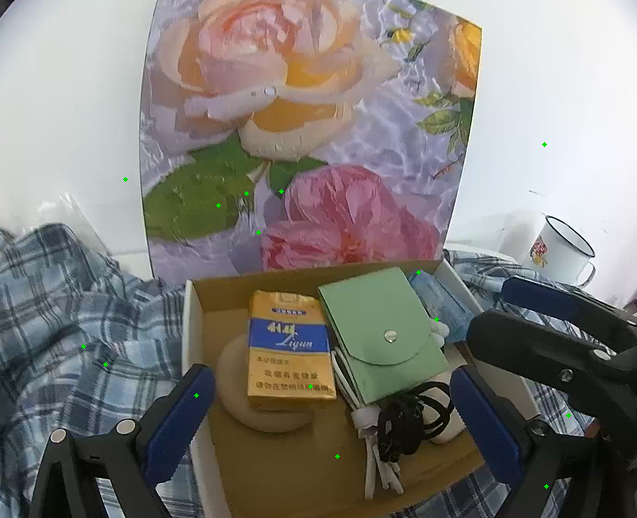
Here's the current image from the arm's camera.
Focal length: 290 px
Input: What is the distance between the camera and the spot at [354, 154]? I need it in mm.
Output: 224 mm
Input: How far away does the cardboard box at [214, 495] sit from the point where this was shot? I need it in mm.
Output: 108 mm
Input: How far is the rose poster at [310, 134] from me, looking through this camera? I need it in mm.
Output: 211 mm
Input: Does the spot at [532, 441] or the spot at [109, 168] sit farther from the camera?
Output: the spot at [109, 168]
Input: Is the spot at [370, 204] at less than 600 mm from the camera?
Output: yes
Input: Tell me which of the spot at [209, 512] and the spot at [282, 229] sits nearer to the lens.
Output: the spot at [209, 512]
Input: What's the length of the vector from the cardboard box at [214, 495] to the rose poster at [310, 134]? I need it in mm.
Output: 254 mm
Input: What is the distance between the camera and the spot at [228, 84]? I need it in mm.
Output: 181 mm
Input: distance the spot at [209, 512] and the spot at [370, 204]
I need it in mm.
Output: 253 mm
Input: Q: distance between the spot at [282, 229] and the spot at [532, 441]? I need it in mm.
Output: 227 mm
